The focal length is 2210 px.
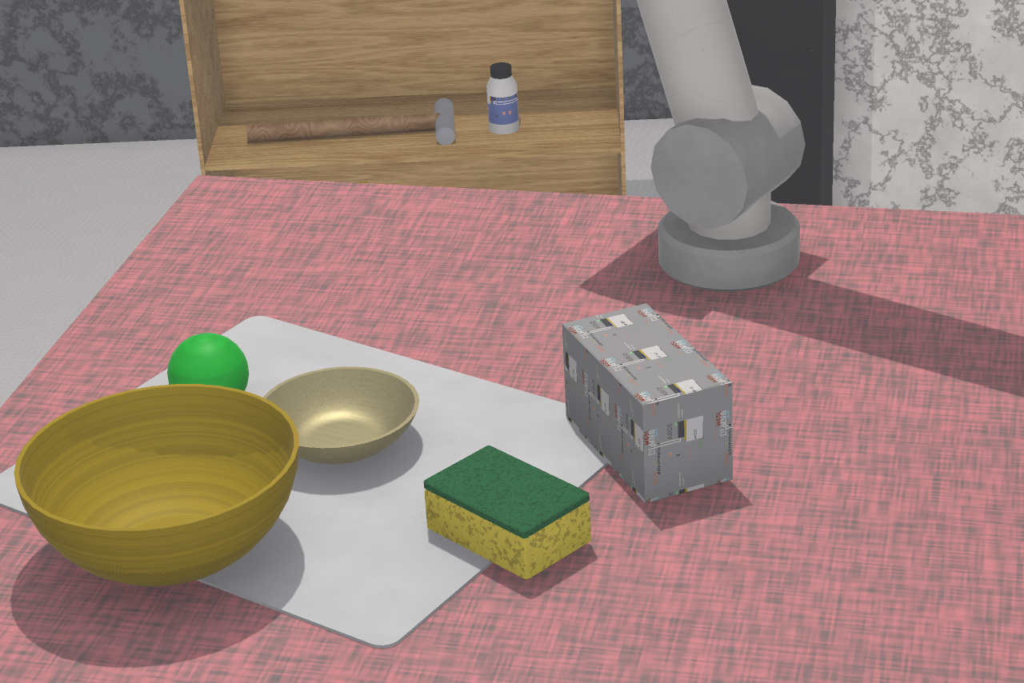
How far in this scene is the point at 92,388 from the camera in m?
1.609

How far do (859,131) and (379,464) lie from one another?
1.795 metres

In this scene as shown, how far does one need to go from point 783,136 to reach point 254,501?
0.564m

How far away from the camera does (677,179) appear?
167.4cm

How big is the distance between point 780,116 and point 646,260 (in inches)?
6.23

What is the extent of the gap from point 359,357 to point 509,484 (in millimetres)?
272

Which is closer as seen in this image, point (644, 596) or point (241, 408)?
point (644, 596)

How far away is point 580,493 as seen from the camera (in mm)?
1375

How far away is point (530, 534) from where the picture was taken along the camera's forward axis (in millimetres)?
1345

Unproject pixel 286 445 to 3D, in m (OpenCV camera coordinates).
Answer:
(-0.144, 0.066, 1.410)

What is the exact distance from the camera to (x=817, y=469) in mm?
1460

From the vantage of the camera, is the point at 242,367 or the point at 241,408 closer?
the point at 241,408

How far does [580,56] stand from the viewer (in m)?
3.227

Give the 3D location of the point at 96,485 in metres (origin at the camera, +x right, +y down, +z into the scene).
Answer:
(-0.269, 0.094, 1.436)

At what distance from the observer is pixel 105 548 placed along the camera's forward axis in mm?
1309

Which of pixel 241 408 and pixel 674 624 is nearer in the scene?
pixel 674 624

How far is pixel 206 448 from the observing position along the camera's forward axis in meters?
1.455
